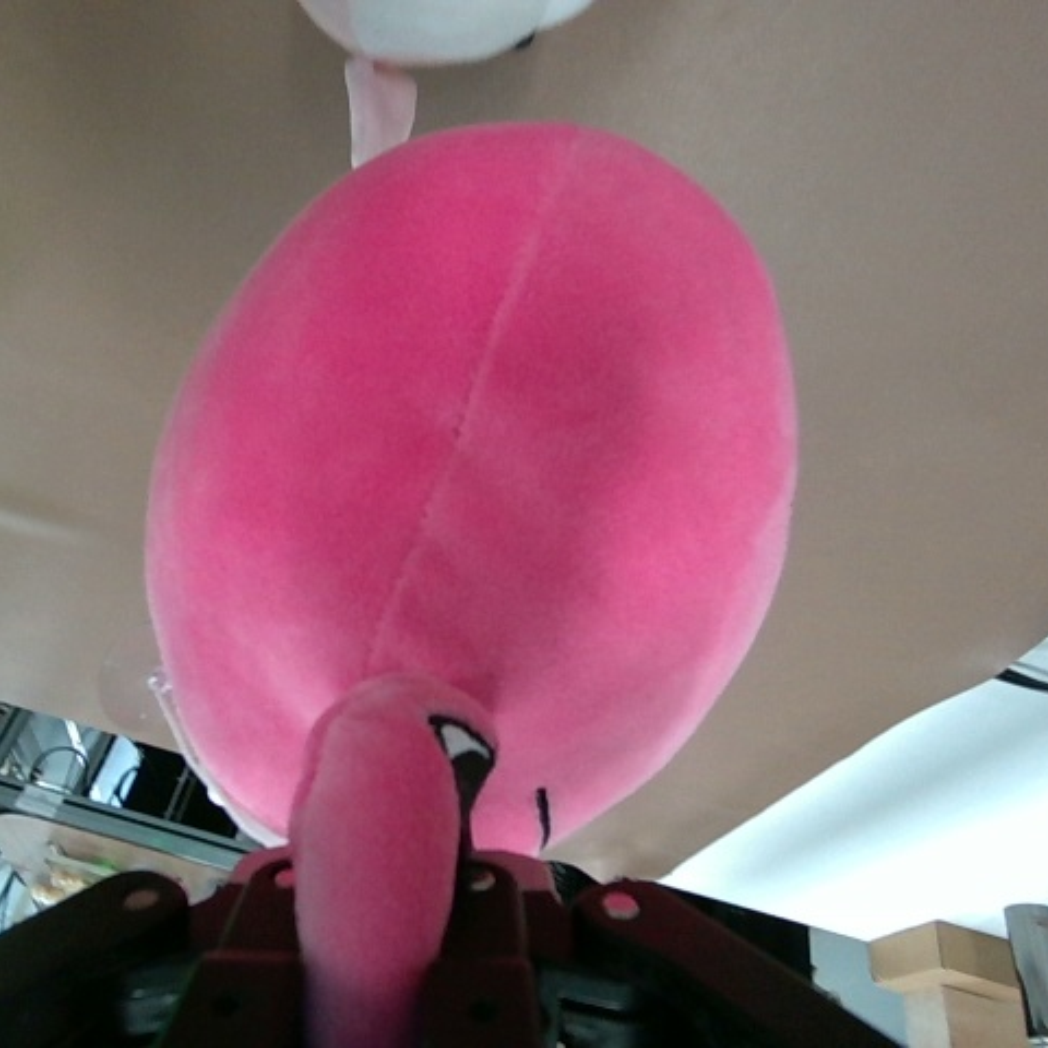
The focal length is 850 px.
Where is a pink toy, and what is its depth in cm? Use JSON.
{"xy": [479, 457], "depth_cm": 15.4}
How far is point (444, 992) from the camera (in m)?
0.090
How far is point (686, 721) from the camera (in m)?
0.175
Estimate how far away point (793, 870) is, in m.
1.160
